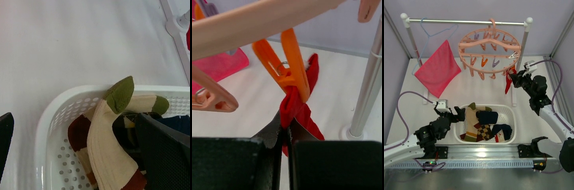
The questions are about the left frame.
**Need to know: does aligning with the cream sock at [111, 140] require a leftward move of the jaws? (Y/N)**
N

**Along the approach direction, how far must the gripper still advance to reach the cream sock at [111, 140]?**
4.3 cm.

